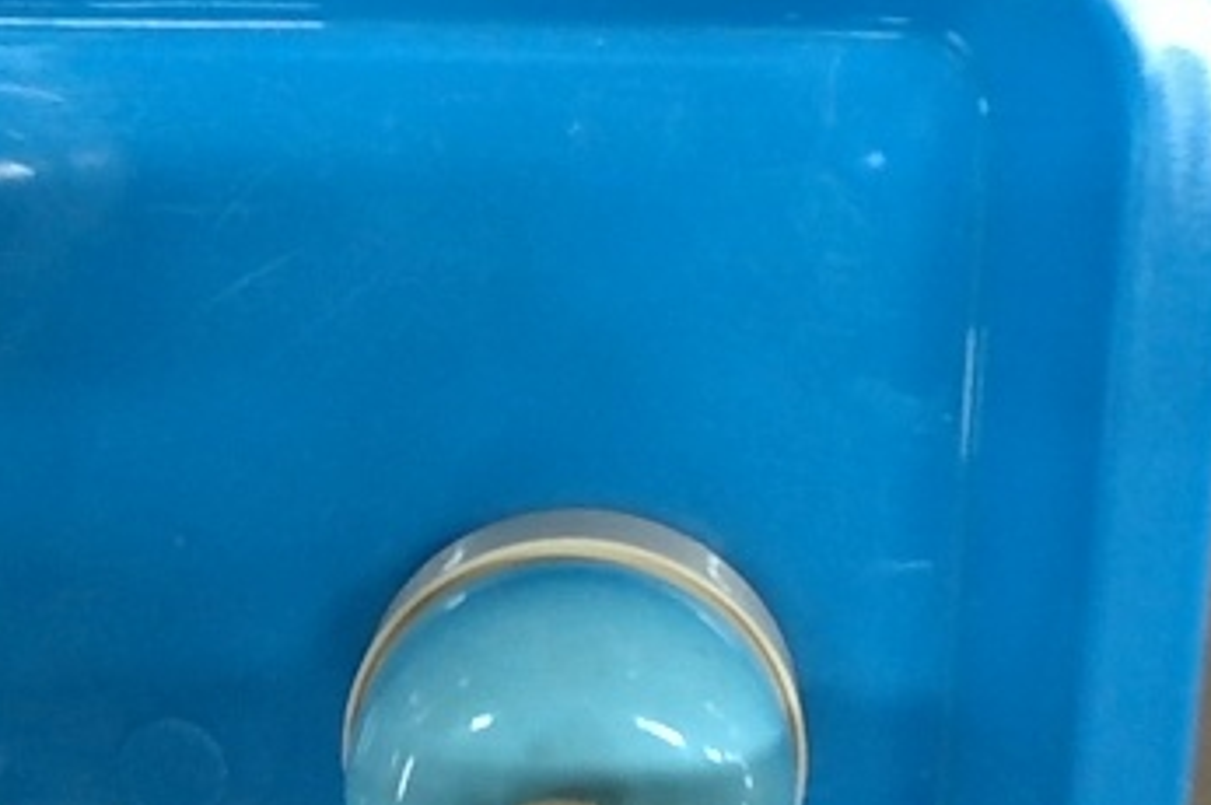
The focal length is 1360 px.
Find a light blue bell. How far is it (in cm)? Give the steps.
Pixel: (582, 747)
Edge pixels: (344, 761), (806, 761)
Size in pixels = 806 - 344 = 462 px
True size ≈ 5.9 cm
Distance = focal length · true size / size in pixels = 1360 · 5.9 / 462 = 17.4 cm
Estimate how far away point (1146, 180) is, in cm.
15.3
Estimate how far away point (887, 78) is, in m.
0.18
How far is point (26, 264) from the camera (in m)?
0.19
